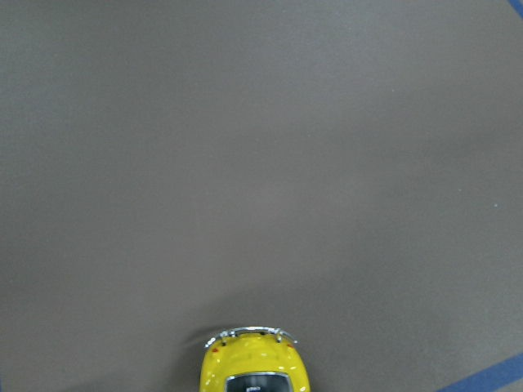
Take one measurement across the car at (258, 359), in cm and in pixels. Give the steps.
True span ≈ 4.3 cm
Edge pixels: (203, 359), (301, 359)
Span in pixels = 301 - 203 = 98 px
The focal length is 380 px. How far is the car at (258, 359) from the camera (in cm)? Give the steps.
Depth = focal length × true span / span in pixels = 380 × 4.3 / 98 = 16.7 cm
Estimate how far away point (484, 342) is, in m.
0.19
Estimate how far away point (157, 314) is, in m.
0.18
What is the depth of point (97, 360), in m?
0.17
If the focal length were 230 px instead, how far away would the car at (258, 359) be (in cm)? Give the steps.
Depth = focal length × true span / span in pixels = 230 × 4.3 / 98 = 10.1 cm
